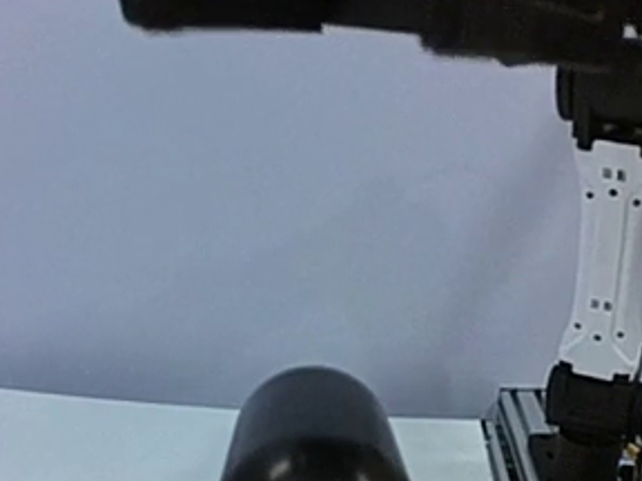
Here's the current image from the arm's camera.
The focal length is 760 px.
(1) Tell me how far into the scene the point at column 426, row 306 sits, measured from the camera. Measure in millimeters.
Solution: 831
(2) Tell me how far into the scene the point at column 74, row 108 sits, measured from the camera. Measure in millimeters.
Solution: 801
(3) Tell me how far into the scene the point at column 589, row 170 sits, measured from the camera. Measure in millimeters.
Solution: 494
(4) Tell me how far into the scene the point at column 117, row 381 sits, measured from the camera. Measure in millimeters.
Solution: 885
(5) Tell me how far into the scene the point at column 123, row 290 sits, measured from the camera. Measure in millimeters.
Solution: 853
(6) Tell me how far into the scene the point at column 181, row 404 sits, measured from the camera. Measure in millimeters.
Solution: 886
